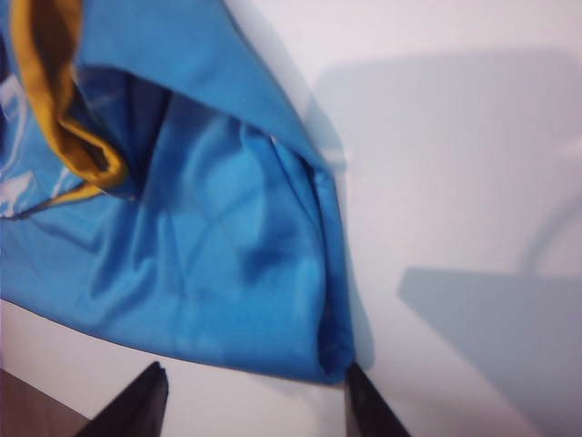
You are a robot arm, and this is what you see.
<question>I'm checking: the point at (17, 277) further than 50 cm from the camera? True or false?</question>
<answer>False</answer>
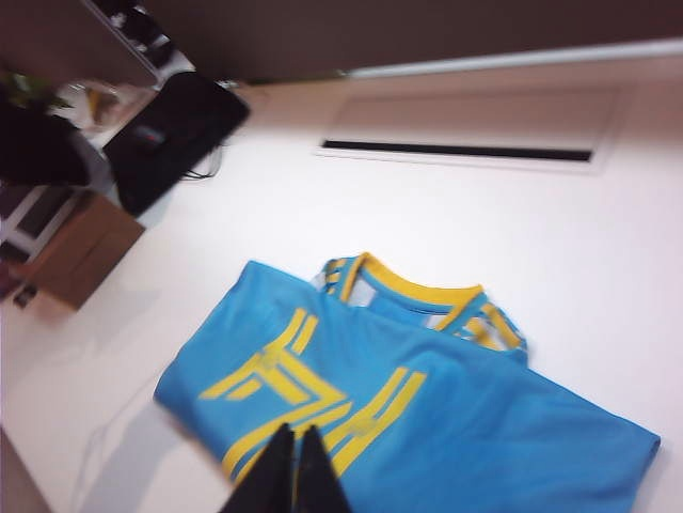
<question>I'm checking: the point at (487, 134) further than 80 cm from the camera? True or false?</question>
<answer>False</answer>
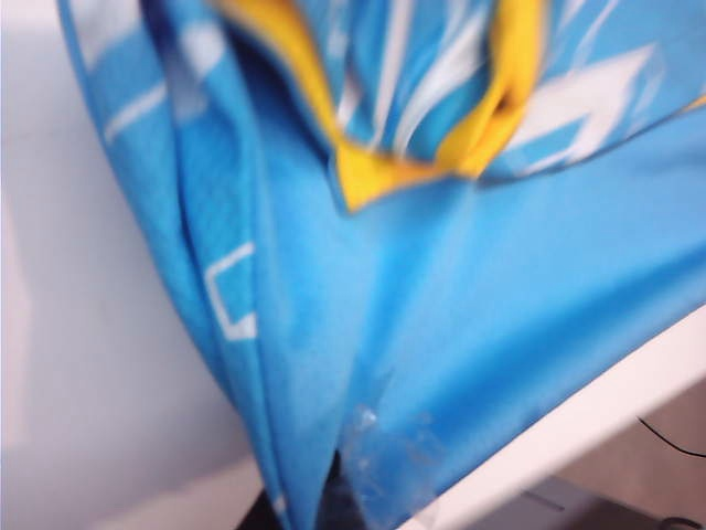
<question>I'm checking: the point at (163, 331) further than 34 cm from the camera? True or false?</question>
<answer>False</answer>
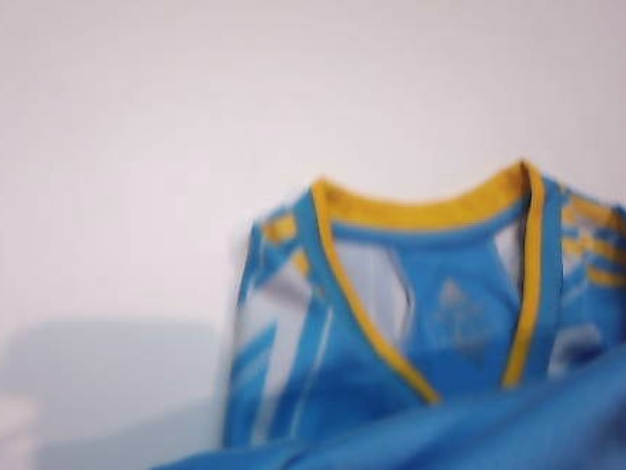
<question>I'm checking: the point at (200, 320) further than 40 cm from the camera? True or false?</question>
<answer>False</answer>
